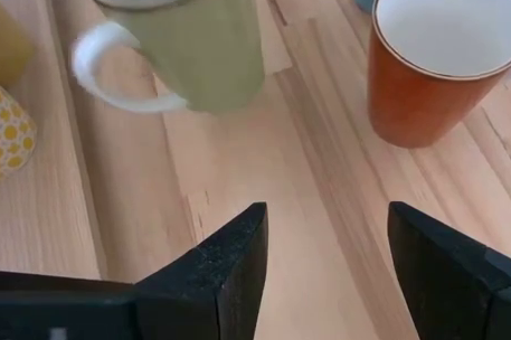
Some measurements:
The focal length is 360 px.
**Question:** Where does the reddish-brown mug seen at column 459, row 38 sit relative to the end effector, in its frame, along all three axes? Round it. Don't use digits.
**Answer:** Right: eight centimetres, up: four centimetres, forward: thirteen centimetres

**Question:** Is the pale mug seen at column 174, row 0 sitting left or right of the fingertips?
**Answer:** Left

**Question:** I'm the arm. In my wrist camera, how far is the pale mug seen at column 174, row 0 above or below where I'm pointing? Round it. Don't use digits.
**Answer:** Up: six centimetres

